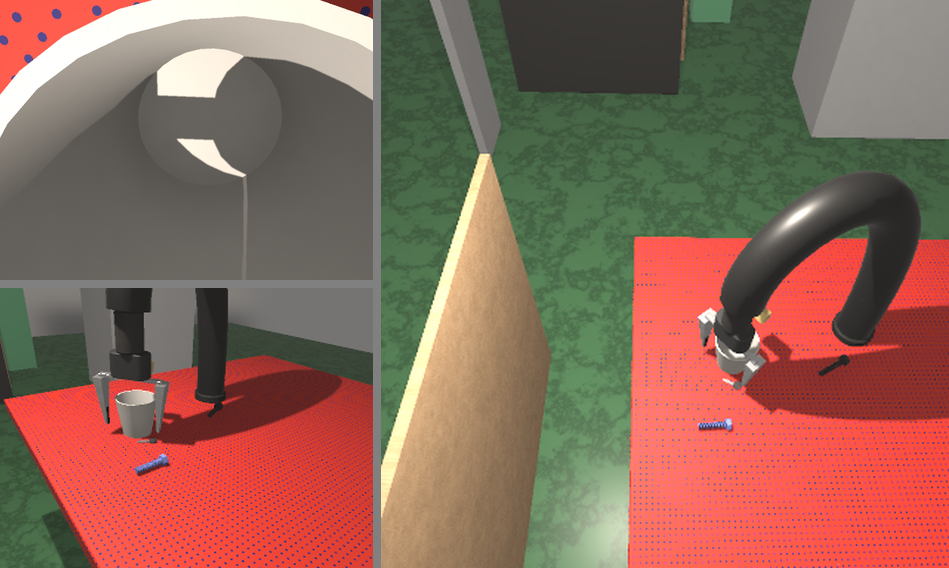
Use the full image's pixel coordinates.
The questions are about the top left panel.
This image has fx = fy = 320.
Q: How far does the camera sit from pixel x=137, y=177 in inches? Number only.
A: 4.7
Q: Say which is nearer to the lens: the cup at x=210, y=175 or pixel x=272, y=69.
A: pixel x=272, y=69
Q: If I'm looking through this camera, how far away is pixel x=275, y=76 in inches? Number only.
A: 4.4
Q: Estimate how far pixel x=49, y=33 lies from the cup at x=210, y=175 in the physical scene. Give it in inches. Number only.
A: 3.2
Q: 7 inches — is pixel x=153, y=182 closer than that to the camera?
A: Yes
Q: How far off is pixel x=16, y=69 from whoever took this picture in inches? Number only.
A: 5.0
